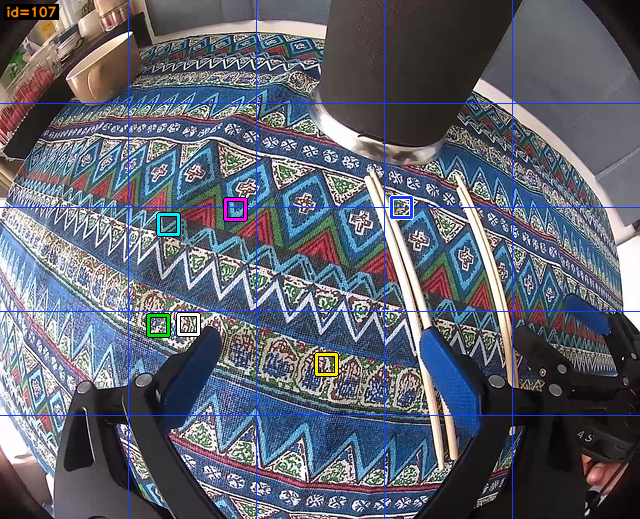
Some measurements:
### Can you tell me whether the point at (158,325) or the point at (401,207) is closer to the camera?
the point at (158,325)

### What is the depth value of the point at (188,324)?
11.4 cm

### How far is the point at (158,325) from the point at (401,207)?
16.2 cm

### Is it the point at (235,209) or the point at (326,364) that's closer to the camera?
the point at (326,364)

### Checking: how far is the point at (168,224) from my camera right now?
12.5 cm

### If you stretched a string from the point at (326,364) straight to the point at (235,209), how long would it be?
10.1 cm

